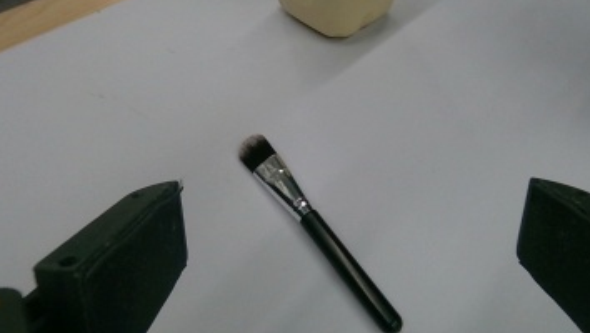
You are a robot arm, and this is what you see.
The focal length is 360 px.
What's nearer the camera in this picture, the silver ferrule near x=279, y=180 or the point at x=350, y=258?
The closer one is the point at x=350, y=258.
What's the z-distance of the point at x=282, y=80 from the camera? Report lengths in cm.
The camera is 27.5 centimeters from the point at x=282, y=80.
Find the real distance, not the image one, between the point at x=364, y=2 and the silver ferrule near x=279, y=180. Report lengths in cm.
Close to 15.7 centimeters.
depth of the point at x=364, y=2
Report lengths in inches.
Roughly 10.8 inches from the viewpoint.
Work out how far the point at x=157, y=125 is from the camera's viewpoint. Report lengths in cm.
The camera is 25.1 centimeters from the point at x=157, y=125.
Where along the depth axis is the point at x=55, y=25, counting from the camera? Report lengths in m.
0.341 meters or so.
